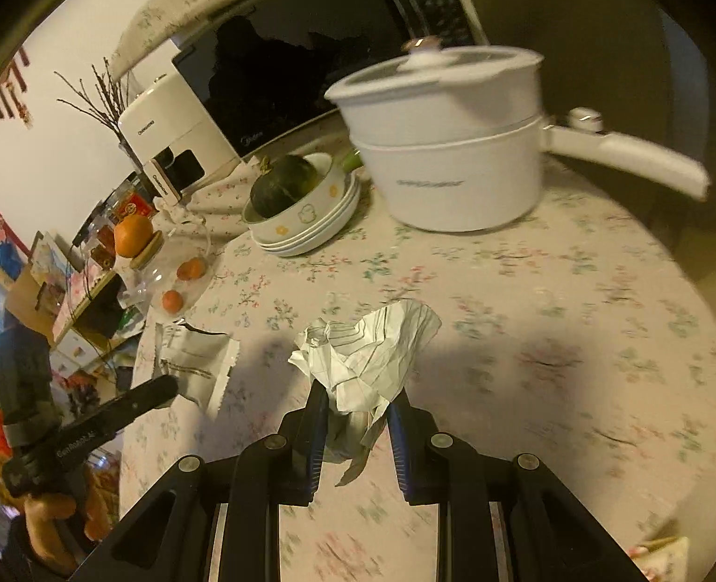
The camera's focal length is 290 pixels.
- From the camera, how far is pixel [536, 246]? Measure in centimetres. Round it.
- ~25 centimetres
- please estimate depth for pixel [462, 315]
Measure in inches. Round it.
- ~9 inches
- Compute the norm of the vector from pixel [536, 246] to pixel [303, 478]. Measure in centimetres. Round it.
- ~29 centimetres
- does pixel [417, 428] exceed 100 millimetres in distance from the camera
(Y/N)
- N
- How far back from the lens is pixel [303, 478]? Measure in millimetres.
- ~65 millimetres
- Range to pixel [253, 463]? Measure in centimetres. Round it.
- ~6 centimetres
